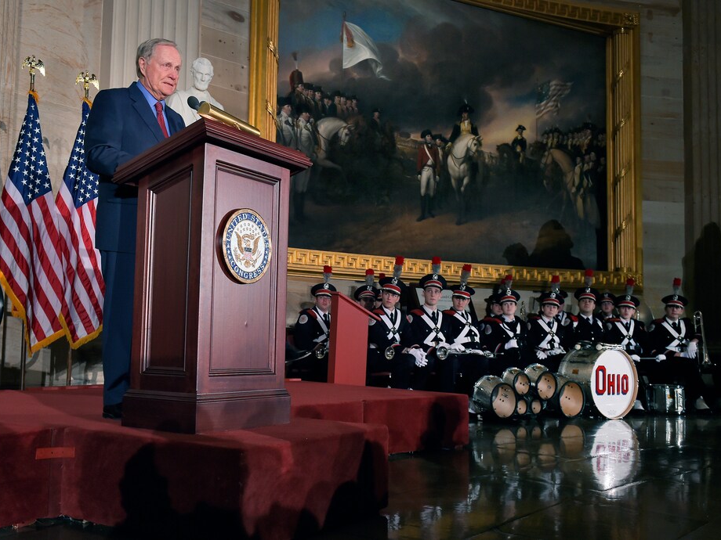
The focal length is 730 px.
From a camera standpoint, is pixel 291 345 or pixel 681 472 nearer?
pixel 681 472

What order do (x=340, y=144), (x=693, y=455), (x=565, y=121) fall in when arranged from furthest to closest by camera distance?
(x=565, y=121)
(x=340, y=144)
(x=693, y=455)

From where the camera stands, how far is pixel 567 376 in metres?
7.68

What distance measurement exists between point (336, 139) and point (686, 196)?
638cm

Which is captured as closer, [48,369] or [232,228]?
[232,228]

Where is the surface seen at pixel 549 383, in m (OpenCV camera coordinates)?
(1.91, 1.14, 7.40)

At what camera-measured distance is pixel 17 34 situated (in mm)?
6972

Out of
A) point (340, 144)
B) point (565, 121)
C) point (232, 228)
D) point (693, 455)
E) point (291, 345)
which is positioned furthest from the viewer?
point (565, 121)

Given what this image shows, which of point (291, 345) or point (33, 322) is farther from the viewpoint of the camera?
point (291, 345)

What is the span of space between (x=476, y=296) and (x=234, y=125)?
8.15m

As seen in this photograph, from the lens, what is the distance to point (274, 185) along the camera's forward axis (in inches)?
113

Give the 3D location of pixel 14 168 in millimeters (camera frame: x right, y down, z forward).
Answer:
(-2867, -841, 6038)

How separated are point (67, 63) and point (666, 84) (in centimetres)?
952

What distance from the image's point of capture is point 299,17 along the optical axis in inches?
369

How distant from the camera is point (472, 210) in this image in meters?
10.6

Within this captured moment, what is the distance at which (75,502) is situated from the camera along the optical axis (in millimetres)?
2610

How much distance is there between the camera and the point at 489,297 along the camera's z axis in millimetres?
10477

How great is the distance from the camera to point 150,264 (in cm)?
279

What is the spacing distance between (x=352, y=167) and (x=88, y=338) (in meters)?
4.56

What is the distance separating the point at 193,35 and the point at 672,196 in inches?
321

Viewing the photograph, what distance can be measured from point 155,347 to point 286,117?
678 centimetres

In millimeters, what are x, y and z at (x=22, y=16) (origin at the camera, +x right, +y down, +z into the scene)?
(-3265, -2447, 7035)

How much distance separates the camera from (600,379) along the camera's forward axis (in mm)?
7549
